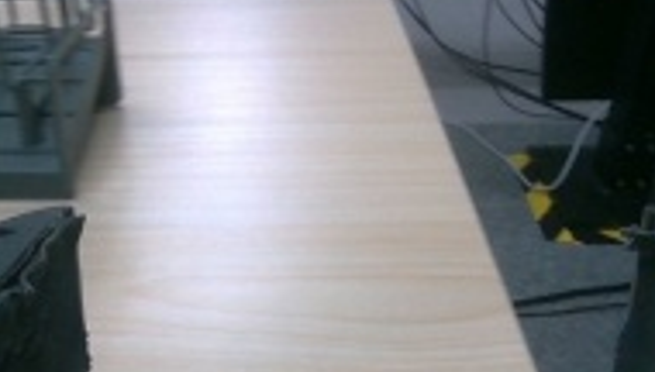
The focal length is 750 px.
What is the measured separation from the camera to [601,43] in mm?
1484

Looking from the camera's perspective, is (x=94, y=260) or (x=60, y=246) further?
(x=94, y=260)

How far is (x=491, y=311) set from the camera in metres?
0.256

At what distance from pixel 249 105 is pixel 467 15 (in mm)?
1460

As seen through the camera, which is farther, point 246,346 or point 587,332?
point 587,332

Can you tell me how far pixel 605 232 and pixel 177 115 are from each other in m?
1.220

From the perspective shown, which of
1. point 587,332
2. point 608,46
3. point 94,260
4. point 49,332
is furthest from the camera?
point 608,46

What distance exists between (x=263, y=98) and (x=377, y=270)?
0.510ft

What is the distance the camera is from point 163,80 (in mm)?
412

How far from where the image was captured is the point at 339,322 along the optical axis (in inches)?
9.81

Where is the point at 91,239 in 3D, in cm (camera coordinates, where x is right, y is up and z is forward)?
(-9.2, -2.1, 28.5)

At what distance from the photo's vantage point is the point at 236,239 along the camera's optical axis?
0.287 metres

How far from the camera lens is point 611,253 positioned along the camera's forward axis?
140.8 cm

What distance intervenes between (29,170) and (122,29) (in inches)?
8.08

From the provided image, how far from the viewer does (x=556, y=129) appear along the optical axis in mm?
1756

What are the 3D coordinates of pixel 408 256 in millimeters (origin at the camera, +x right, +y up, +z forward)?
(30, -27, 282)

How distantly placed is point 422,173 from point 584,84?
1.311 m

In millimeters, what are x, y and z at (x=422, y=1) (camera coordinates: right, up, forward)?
(215, 421, 1735)

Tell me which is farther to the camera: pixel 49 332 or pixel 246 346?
pixel 246 346

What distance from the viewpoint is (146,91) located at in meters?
0.402

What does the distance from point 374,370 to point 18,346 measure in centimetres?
16.6

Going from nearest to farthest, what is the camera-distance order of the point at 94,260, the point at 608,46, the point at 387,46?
the point at 94,260 < the point at 387,46 < the point at 608,46

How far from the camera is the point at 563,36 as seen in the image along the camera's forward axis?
1.502 m
